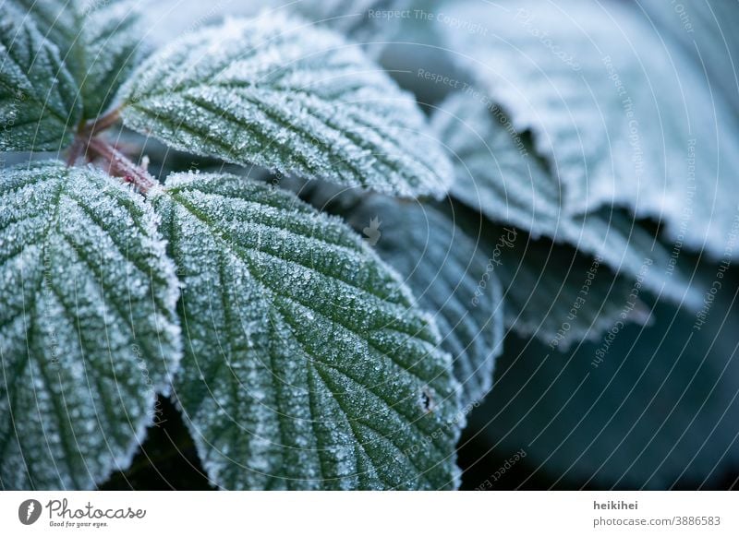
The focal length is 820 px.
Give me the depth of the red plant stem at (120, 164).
0.126 metres.

